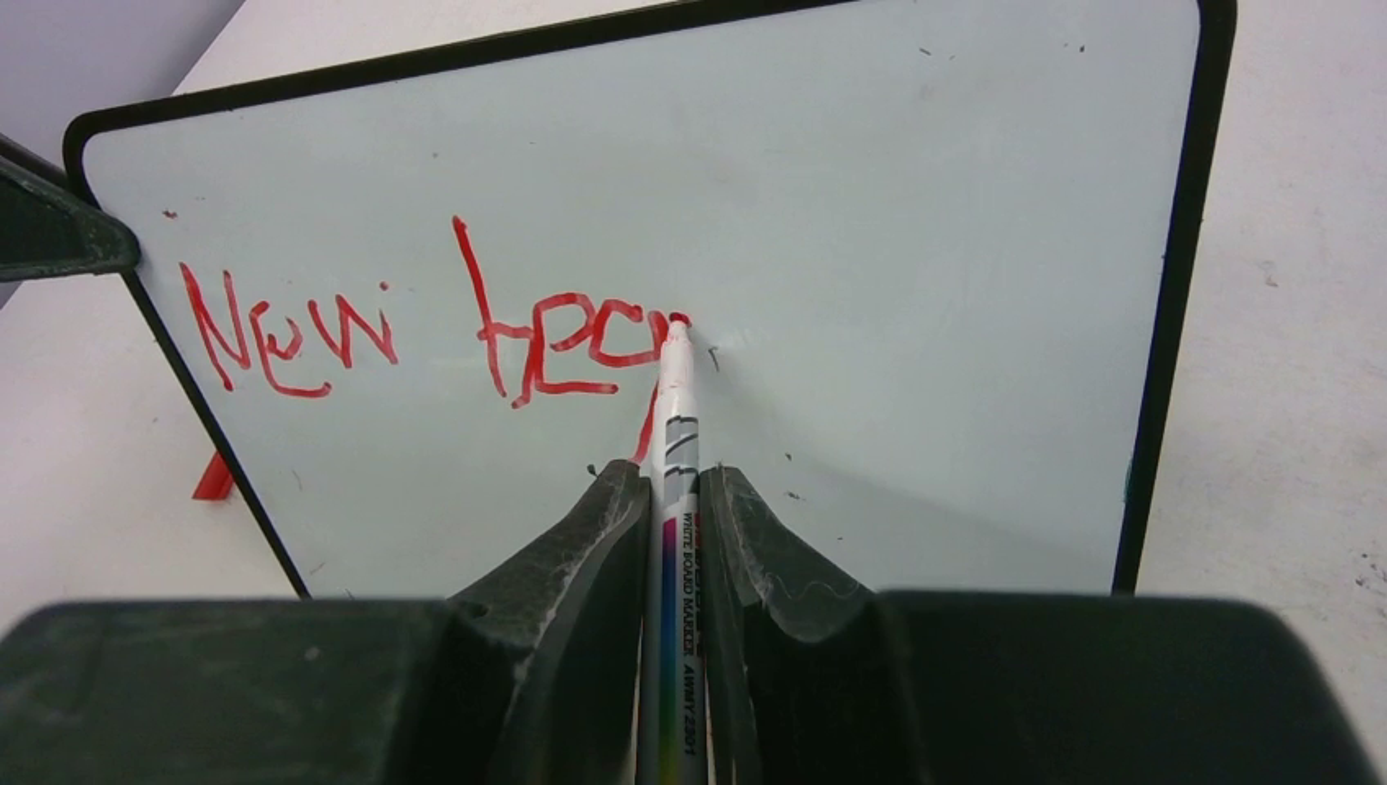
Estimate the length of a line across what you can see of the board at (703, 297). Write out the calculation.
Real span ≈ 29.7 cm
Opposite edges: (138, 300), (1184, 295)
Span in pixels = sqrt((1184 - 138)^2 + (300 - 295)^2) = 1046 px
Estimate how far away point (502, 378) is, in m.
0.209
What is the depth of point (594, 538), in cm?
9.7
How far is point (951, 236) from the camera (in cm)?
16.2
